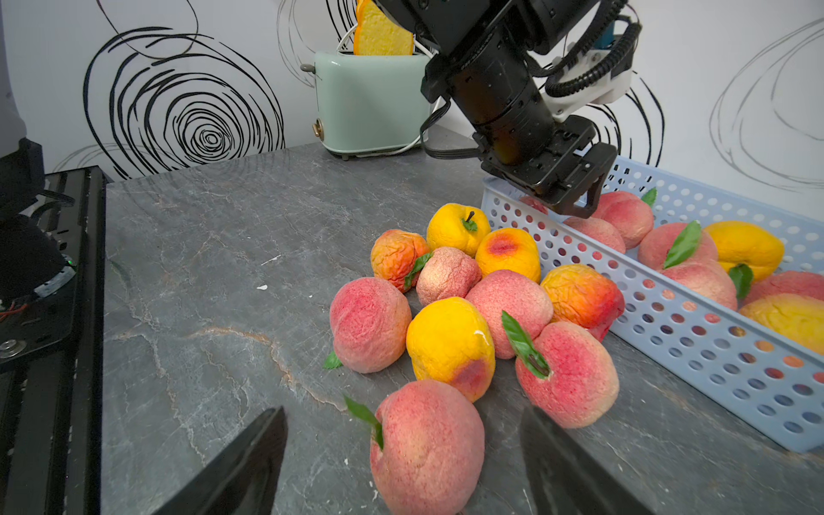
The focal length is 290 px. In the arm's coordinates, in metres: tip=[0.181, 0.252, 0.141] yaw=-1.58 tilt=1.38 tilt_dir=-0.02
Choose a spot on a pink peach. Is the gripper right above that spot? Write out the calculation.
Pink peach: at (428, 445)
Going straight down, the gripper lands at: (401, 505)
Gap right in the image ≈ 0.014 m
Gap up in the image ≈ 0.020 m
Image right, in the arm's axes = (cos(yaw), sin(yaw)) = (cos(-1.58), sin(-1.58)) = (-0.009, -1.000)
Image up, in the arm's axes = (-sin(yaw), cos(yaw)) = (1.000, -0.009)
Move = gap right × image right + gap up × image up = 0.014 × (-0.009, -1.000) + 0.020 × (1.000, -0.009) = (0.020, -0.014) m
Goal = tip + move = (0.181, 0.252) + (0.020, -0.014) = (0.201, 0.238) m
Distance to move = √(0.020² + (-0.014)²) = 0.024 m
Lined up (within 0.02 m)? 0.024 ≥ 0.02, so no
